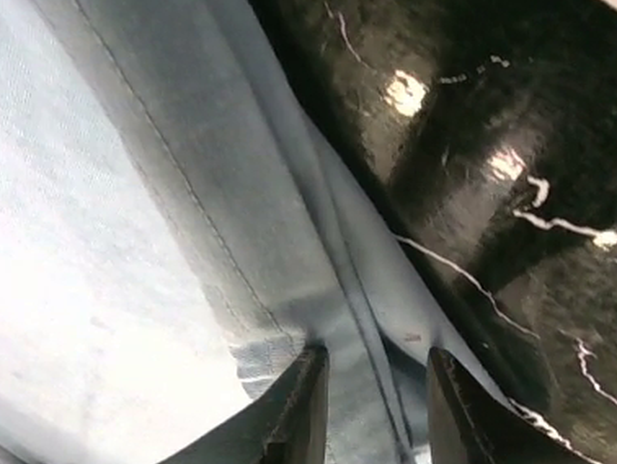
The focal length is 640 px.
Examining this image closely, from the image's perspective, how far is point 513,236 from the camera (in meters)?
0.120

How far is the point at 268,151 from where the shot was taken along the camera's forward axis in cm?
11.4

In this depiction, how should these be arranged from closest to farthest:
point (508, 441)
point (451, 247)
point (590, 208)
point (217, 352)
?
point (508, 441) < point (590, 208) < point (451, 247) < point (217, 352)

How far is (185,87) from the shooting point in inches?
4.09

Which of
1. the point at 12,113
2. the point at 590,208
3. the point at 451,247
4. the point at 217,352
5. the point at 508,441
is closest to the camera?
the point at 508,441

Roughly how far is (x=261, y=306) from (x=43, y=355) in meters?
0.176

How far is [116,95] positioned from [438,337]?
82 mm

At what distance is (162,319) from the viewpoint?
0.659 feet

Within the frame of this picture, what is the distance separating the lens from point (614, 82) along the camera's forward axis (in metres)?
0.090

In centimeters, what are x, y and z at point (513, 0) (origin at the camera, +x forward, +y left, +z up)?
(8.8, -2.9, 3.2)

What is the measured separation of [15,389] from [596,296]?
1.000 feet

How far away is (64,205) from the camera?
0.574 feet

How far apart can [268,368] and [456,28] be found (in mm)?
93

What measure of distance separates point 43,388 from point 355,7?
27.7 cm

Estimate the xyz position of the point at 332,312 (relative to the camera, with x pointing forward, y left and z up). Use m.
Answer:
(0.138, -0.005, -0.018)

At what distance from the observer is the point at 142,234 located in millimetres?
168

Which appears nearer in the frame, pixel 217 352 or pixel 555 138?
pixel 555 138

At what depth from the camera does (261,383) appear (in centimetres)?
16.1

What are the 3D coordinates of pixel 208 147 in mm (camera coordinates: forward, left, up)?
(110, 16, 14)

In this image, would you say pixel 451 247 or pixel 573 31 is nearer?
pixel 573 31

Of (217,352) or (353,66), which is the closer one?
(353,66)

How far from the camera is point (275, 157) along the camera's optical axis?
0.377ft
